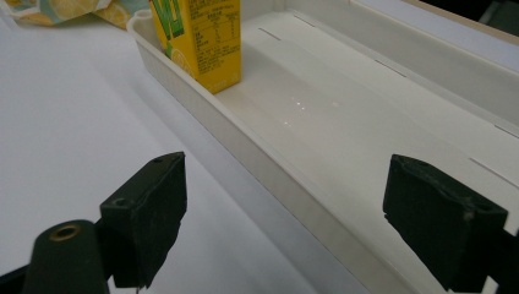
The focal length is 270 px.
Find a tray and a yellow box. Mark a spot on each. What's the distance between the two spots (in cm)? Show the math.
Tray: at (344, 99), depth: about 22.7 cm
Yellow box: at (197, 23), depth: about 17.2 cm
Difference across the image: about 11.9 cm
Depth difference = 22.7 - 17.2 = 5.5 cm
Straight-line distance = sqrt(difference across the image^2 + depth difference^2) = sqrt(11.9^2 + 5.5^2) = 13.1 cm
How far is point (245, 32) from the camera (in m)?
0.285
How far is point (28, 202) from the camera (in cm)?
15.3
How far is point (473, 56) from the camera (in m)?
0.217
